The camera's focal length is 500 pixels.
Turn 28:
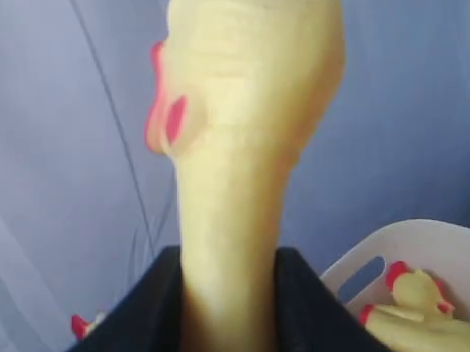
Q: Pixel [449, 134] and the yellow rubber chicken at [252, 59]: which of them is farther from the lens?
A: Pixel [449, 134]
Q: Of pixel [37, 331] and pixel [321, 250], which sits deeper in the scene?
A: Pixel [321, 250]
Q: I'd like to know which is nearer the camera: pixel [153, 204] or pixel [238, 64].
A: Pixel [238, 64]
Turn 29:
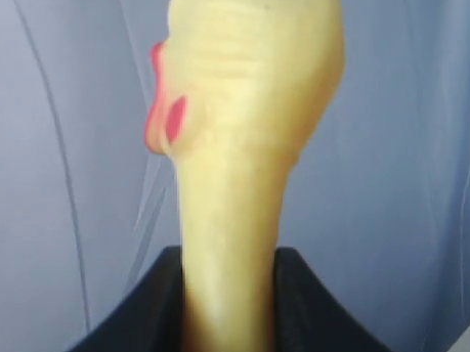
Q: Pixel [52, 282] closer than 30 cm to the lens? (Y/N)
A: N
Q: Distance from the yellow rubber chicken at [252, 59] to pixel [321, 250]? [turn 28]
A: 70.0 cm
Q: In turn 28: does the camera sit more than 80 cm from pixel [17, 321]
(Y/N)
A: N
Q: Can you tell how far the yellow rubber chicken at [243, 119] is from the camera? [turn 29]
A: 10.2 cm
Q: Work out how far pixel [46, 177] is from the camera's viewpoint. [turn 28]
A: 52.6 cm
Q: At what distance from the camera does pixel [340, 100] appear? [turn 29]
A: 68.3 cm
